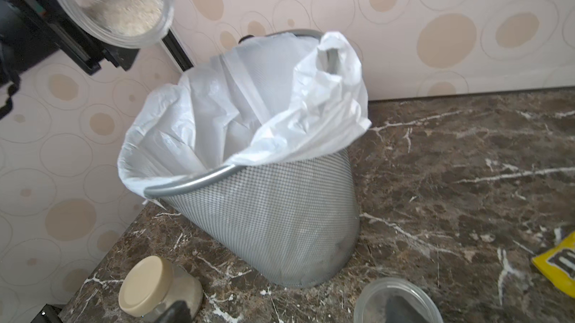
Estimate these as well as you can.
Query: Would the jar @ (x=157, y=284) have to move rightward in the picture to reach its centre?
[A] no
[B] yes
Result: [B] yes
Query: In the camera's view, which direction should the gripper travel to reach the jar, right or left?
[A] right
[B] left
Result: [B] left
